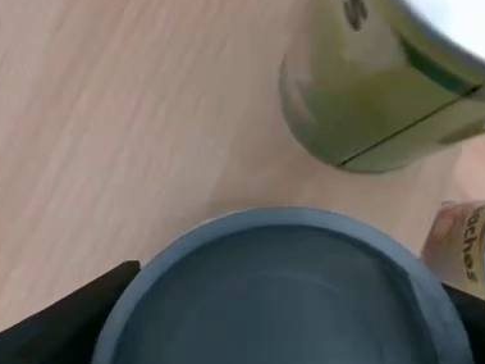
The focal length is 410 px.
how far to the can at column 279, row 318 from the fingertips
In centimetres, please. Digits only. 2.7
